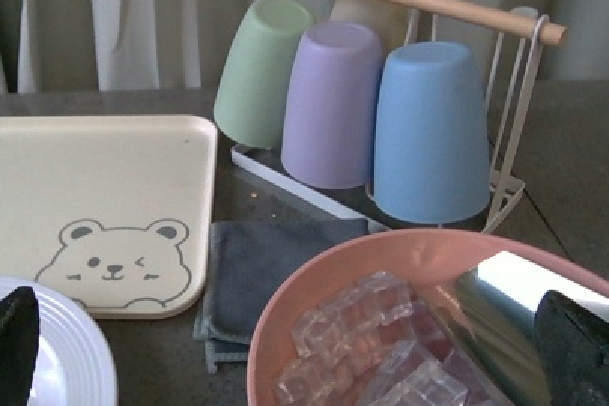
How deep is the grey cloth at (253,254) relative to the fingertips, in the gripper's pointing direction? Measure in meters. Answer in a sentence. In the gripper's forward direction, the gap from the tips to the grey cloth at (253,254) measures 0.269 m.
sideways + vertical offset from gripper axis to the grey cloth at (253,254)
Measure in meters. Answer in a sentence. The in-plane displacement from the gripper axis to the grey cloth at (253,254) amounts to 0.002 m to the right and 0.199 m down.
